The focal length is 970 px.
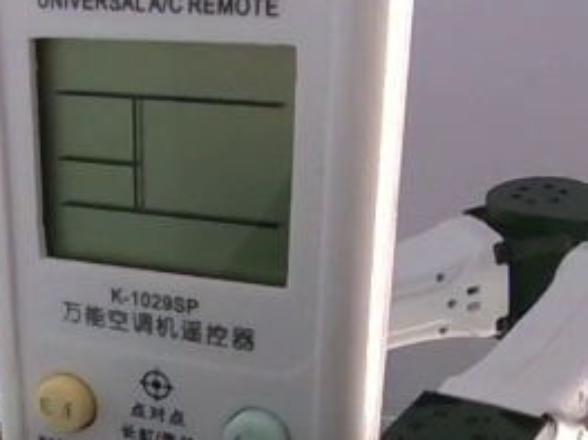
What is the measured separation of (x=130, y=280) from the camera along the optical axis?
108mm

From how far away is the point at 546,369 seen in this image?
1.457 ft

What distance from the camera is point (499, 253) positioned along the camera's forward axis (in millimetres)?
574

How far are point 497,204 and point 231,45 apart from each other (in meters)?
0.51

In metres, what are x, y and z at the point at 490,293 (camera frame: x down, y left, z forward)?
(0.045, -0.113, 0.573)

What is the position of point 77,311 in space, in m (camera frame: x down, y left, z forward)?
(0.011, 0.026, 0.112)

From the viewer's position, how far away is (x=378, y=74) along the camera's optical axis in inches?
3.93

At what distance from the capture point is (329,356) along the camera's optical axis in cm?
10.5

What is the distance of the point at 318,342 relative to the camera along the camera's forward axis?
0.344 feet

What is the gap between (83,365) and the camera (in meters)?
0.11

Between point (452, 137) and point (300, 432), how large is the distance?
70.1 cm

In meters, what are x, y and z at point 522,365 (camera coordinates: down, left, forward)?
(0.068, -0.103, 0.446)

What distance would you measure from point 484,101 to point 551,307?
30.9cm

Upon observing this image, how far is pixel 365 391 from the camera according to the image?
10.8cm

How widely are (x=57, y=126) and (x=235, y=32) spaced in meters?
0.02

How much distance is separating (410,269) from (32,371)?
1.528 ft

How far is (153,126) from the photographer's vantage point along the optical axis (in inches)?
4.11
